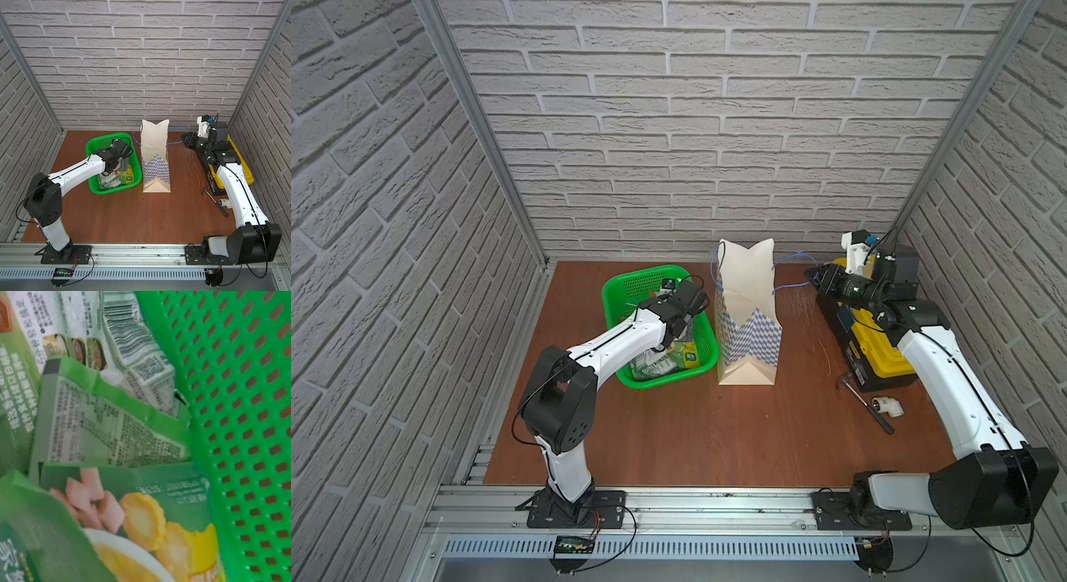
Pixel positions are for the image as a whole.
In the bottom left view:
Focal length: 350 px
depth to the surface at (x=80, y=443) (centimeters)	15.2
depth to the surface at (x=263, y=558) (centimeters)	18.4
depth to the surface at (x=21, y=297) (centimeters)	15.7
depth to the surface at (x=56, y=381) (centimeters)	15.0
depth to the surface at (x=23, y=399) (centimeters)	14.6
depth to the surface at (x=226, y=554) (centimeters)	20.2
